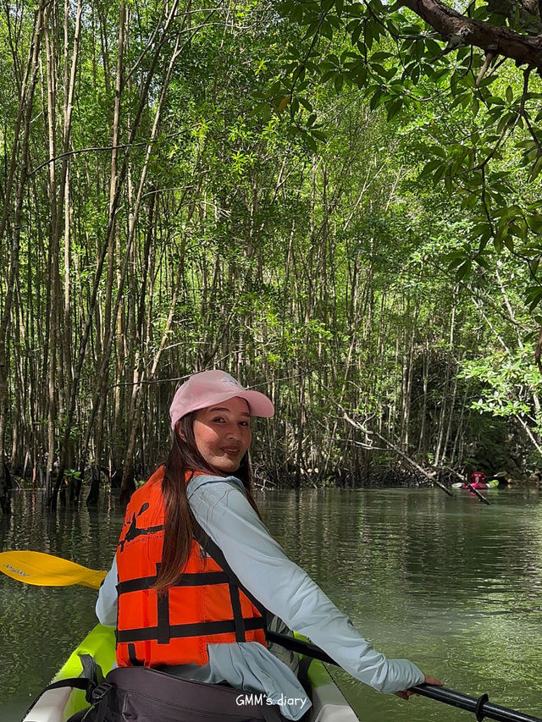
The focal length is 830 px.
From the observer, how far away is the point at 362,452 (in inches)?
655

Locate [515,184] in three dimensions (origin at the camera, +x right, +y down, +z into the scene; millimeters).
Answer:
(3418, -2476, 11617)

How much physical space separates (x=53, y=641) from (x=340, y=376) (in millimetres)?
12156

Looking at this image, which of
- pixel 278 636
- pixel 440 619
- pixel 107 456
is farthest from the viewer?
pixel 107 456

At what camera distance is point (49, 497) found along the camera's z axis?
333 inches

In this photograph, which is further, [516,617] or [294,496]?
[294,496]

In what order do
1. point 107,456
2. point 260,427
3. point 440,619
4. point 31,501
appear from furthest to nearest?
point 260,427 > point 107,456 > point 31,501 > point 440,619

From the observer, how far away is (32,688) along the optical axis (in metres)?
3.16

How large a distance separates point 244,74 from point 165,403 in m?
6.44

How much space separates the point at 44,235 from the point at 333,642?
1040cm

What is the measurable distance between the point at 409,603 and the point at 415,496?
9.04 metres

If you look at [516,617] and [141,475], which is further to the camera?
[141,475]

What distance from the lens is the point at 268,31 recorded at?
9.64 metres

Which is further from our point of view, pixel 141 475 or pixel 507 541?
pixel 141 475

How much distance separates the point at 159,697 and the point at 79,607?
324cm

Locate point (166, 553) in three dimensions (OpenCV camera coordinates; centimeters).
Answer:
(-20, 37, 160)

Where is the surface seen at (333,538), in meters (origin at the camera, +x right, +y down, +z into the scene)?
(0.55, 1.57, 7.32)

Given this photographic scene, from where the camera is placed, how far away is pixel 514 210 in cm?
221

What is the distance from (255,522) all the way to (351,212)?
44.7 ft

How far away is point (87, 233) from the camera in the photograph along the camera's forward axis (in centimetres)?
1109

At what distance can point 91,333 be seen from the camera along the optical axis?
37.9ft

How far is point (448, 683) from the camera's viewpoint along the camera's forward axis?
3207 mm

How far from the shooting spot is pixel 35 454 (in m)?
11.4
